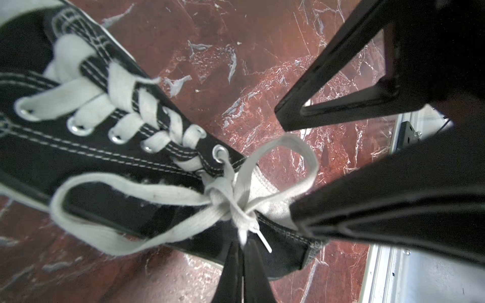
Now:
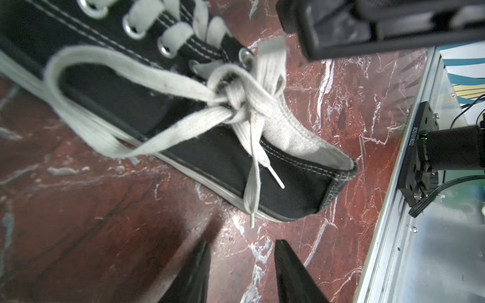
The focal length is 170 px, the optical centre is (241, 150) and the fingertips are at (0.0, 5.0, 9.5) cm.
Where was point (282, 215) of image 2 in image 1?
[269, 276]
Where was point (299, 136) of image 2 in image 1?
[277, 201]
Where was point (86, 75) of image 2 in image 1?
[85, 192]
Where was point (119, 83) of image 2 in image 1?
[112, 193]
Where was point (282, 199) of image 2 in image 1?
[268, 260]
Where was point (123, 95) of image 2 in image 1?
[116, 202]
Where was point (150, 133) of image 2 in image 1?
[146, 232]
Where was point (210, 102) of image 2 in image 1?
[196, 206]
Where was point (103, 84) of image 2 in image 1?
[99, 196]
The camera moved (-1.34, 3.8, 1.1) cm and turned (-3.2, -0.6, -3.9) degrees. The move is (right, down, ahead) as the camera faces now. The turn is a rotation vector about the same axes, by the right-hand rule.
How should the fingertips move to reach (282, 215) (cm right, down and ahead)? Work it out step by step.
In image 1: (269, 276)
Lens distortion: small
Corrected for the turn = (269, 276) rotated by (3.2, 0.6, 3.9) degrees = (262, 264)
Disparity in y = 264 - 215 = 49 px
Pixels from centre = 264 - 150 = 114 px
Depth = (focal length × move down - pixels from centre × move ahead) / disparity = (170 × 3.8 - 114 × 1.1) / 49 = (646 - 125.4) / 49 = 520.6 / 49 = 10.6 cm
Right of the camera ≈ 2.5 cm
Down from the camera ≈ 3.8 cm
Offset = (right, down, depth) - fingertips = (2.5, 3.8, 10.6) - (0.0, 5.0, 9.5) = (2.5, -1.2, 1.1) cm
Between the fingers? no
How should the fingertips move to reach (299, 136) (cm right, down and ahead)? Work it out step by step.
In image 1: (277, 201)
Lens distortion: small
Corrected for the turn = (277, 201) rotated by (3.2, 0.6, 3.9) degrees = (275, 193)
Disparity in y = 193 - 136 = 57 px
Pixels from centre = 193 - 150 = 43 px
Depth = (focal length × move down - pixels from centre × move ahead) / disparity = (170 × 3.8 - 43 × 1.1) / 57 = (646 - 47.3) / 57 = 598.7 / 57 = 10.5 cm
Right of the camera = (x - centre x) × depth / focal length = (299 - 241) × 10.5 / 170 = 3.6 cm
Down from the camera = (y - centre y) × depth / focal length = (136 - 150) × 10.5 / 170 = -0.9 cm
Offset = (right, down, depth) - fingertips = (3.6, -0.9, 10.5) - (0.0, 5.0, 9.5) = (3.6, -5.9, 1.0) cm
Between the fingers? no
